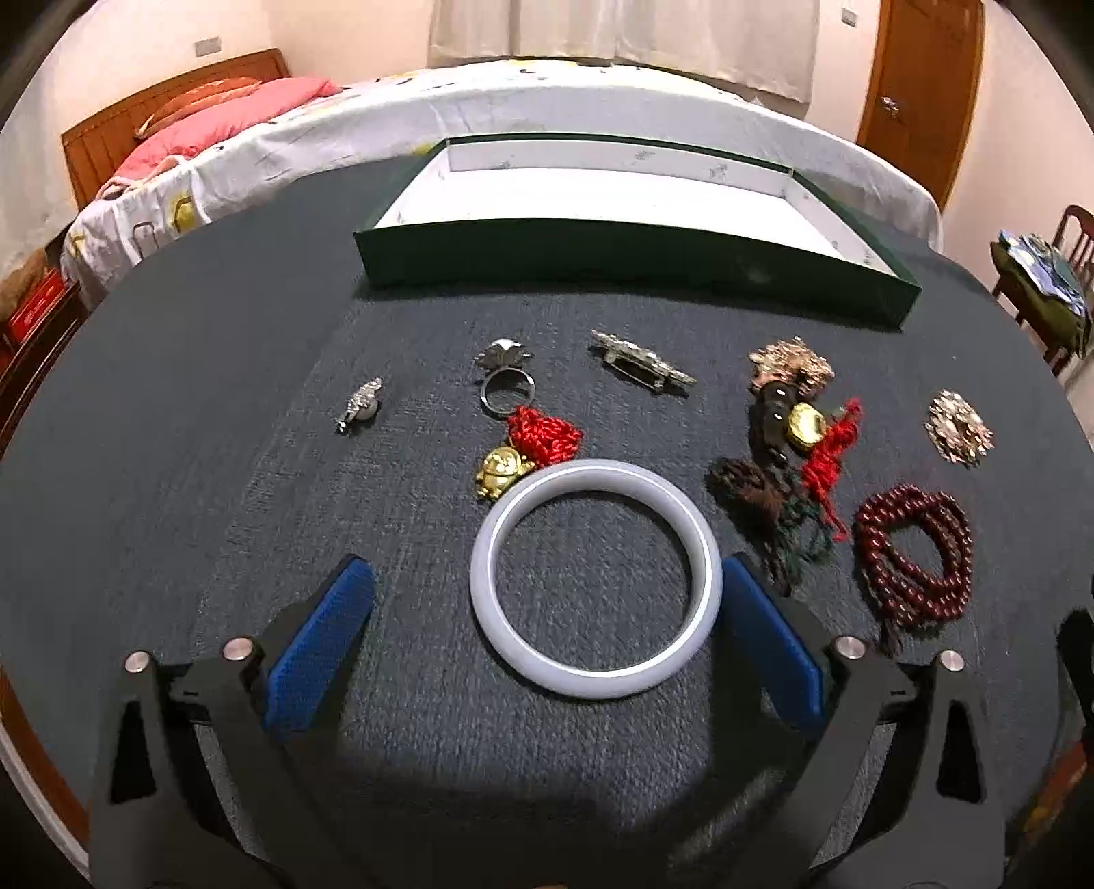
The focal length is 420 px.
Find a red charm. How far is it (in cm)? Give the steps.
Location: (545, 440)
Edge pixels: (509, 428), (576, 452)
Span in pixels = √((576 - 509)² + (452 - 428)²) = 71 px
Actual span ≈ 2.3 cm
Depth = focal length · actual span / span in pixels = 420 · 2.3 / 71 = 13.6 cm
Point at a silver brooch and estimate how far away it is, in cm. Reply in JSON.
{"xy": [636, 362], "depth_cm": 15.5}
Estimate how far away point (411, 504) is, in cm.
12.6
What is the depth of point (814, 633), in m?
0.068
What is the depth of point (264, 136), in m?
0.438
